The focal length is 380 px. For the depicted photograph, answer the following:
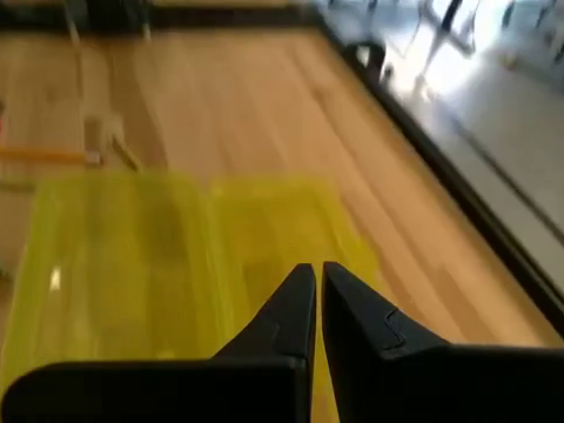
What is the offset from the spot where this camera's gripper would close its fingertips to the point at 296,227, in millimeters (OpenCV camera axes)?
(6, -2, 293)

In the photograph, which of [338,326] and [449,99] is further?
[449,99]

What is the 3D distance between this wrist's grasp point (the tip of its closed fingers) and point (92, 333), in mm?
261

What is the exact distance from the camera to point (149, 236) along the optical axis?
36.6 cm

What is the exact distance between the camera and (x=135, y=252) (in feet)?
1.159

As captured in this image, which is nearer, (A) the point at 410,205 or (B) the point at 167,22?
(A) the point at 410,205

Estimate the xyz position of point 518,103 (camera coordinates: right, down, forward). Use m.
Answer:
(1.592, -0.723, 2.570)

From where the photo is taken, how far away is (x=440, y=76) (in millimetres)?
2619

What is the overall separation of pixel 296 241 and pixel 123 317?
0.175 m

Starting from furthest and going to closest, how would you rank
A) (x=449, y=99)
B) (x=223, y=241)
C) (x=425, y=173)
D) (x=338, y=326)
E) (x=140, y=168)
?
(x=449, y=99) → (x=425, y=173) → (x=140, y=168) → (x=223, y=241) → (x=338, y=326)

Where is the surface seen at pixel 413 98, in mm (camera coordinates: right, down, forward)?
(821, -710, 2402)

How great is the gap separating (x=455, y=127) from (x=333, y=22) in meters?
1.866

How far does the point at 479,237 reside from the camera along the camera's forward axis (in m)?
0.435

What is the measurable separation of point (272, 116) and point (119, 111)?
0.641ft

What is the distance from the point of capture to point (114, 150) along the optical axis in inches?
17.03

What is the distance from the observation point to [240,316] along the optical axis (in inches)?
12.99

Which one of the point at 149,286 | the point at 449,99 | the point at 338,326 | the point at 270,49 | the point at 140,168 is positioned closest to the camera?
the point at 338,326

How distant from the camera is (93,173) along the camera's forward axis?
40.6 centimetres

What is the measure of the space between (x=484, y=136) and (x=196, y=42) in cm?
210.8

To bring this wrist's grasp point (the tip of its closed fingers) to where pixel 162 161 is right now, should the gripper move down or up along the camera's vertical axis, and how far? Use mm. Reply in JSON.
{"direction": "up", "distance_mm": 76}

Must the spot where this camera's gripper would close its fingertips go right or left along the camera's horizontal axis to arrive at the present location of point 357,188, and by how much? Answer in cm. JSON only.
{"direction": "right", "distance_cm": 8.0}

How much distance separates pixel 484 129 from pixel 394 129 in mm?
2074

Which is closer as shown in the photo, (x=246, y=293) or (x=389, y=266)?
(x=246, y=293)

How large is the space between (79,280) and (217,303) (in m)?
0.121

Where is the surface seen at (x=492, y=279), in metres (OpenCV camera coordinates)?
(0.220, 0.071, 0.399)

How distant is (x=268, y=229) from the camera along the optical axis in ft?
1.298

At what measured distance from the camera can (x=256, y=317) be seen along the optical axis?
0.236 ft
